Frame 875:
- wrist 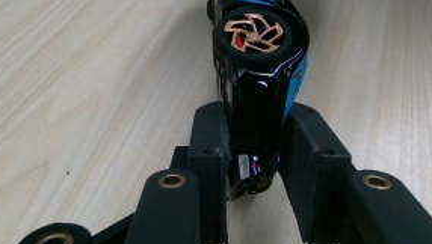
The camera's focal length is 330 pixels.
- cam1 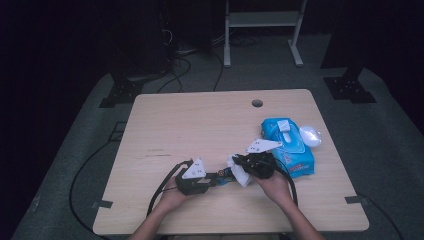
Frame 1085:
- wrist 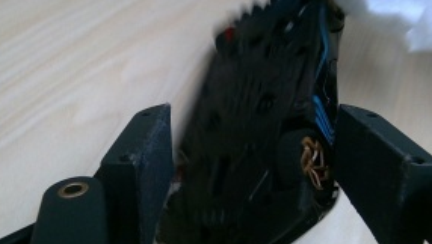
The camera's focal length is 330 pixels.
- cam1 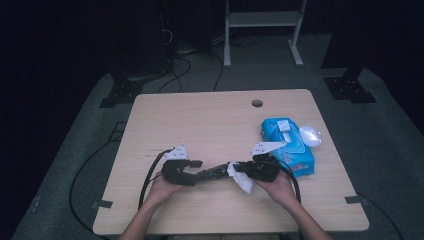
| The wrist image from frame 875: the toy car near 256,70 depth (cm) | 7.8 |
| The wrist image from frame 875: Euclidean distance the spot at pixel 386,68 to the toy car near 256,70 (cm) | 11.6 |
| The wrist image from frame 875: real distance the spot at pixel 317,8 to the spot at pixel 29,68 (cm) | 17.1 |
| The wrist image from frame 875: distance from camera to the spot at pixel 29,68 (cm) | 18.3 |
